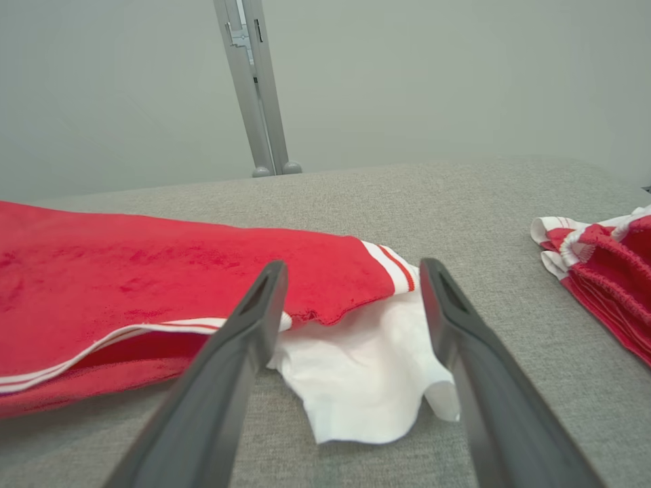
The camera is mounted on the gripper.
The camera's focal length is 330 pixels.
Operator: Give an estimate of the distance between the spot at <293, 201> and the spot at <412, 294>. [centimetres] Answer in JSON.
Robot: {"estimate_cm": 16.2}
Operator: What's the spatial distance between the spot at <461, 331> and the spot at <274, 57> (centimetres)? Answer in JSON.
Robot: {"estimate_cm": 58.8}
Operator: Could you check if the spot at <334, 307> is closer to the camera than 10 centimetres? Answer in JSON.
Robot: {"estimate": false}
Operator: Need depth of the spot at <461, 331> from the camera. [centimetres] Answer in JSON.
Robot: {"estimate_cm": 7.9}
Operator: The spot at <293, 201> or the spot at <81, 111>: which one is nearer the camera? Answer in JSON.
Robot: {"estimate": "spot at <293, 201>"}
Operator: Depth reading at the spot at <274, 57> (centimetres)? Answer in JSON.
Robot: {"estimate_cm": 55.2}
